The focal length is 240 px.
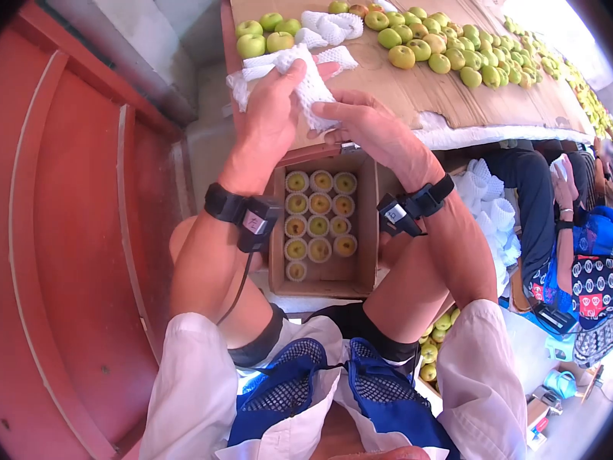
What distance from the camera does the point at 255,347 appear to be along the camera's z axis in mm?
405

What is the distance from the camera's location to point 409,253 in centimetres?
37.8

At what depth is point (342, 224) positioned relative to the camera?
0.780m

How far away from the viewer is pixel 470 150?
77.9 cm

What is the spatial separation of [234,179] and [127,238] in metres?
0.382

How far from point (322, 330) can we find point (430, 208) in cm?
33.6

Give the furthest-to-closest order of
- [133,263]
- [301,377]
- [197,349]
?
[133,263] > [301,377] > [197,349]

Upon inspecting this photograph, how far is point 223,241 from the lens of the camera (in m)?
0.269

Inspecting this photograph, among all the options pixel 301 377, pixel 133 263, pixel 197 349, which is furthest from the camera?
pixel 133 263

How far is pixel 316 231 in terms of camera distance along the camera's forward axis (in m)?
0.773

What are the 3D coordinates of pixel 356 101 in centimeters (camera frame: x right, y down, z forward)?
(6.3, -15.7, 25.4)

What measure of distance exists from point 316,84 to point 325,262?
0.624m

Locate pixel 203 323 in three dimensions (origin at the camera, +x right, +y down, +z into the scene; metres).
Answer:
(-0.138, 0.125, 0.276)

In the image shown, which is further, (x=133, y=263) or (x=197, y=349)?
(x=133, y=263)

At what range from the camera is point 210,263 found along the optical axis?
26.8cm

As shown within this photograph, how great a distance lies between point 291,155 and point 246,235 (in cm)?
23.3

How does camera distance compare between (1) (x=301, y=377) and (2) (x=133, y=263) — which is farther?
(2) (x=133, y=263)

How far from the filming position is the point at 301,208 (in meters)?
0.779

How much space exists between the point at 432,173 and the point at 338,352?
0.359m

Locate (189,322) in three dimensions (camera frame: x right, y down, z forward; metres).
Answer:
(-0.149, 0.118, 0.259)

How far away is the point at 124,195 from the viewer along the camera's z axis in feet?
1.435

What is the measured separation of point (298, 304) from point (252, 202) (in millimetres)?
650
